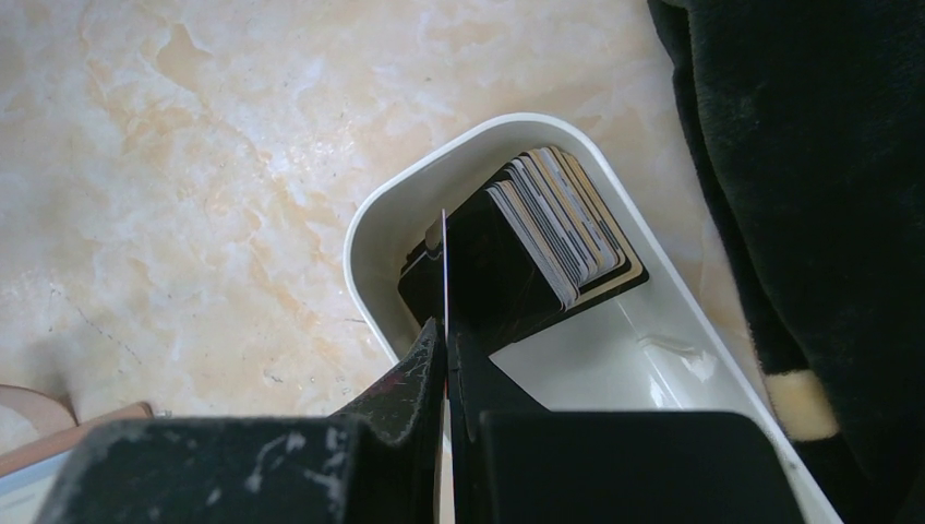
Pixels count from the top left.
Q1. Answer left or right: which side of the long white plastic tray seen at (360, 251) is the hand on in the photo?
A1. right

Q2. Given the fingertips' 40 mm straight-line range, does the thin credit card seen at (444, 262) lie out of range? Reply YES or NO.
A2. YES.

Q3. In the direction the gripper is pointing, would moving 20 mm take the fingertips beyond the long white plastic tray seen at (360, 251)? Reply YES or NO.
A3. NO.

